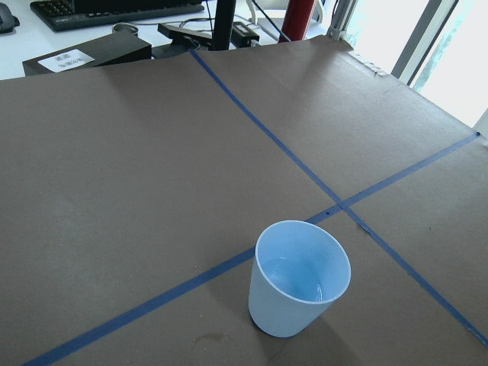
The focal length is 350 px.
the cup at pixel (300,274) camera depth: 33.7 centimeters
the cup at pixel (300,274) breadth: 7.4 centimeters
